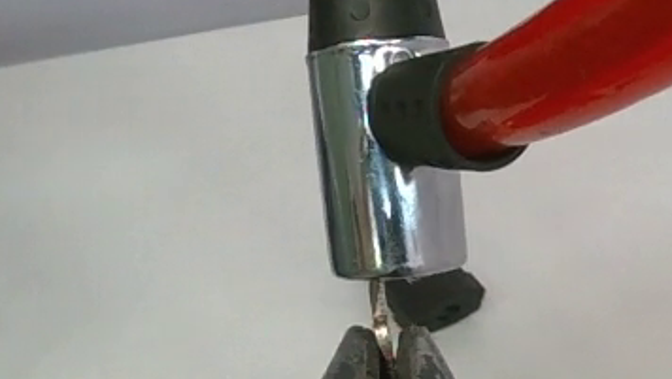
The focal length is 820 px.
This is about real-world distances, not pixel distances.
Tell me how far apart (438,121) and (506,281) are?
442 millimetres

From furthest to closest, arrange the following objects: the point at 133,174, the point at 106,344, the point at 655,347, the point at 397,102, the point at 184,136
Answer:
the point at 184,136 → the point at 133,174 → the point at 655,347 → the point at 106,344 → the point at 397,102

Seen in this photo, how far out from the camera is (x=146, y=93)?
62.1cm

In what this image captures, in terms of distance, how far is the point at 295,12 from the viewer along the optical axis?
82.5 cm

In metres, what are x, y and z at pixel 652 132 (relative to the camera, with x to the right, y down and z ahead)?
(0.273, -0.049, 0.689)

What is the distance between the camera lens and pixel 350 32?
129 millimetres

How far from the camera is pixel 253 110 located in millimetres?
626

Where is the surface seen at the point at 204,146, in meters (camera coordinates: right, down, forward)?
(-0.091, -0.030, 0.584)

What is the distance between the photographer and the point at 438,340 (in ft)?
1.582

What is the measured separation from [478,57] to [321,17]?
48 mm

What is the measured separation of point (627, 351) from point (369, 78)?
429 millimetres

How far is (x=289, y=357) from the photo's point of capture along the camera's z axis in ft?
1.500

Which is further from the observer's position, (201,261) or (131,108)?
(131,108)

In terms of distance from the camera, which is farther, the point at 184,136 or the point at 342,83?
the point at 184,136

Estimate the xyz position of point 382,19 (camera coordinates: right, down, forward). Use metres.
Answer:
(0.007, -0.026, 0.129)

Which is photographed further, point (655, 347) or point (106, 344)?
point (655, 347)

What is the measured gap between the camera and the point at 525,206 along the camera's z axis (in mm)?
590

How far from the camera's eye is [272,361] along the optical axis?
454 mm

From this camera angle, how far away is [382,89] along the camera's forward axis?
4.73 inches

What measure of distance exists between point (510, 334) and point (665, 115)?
1.072ft

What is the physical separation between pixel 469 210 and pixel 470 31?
25.6 centimetres

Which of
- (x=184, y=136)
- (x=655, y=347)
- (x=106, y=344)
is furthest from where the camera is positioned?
(x=184, y=136)

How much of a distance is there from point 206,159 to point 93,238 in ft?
0.342
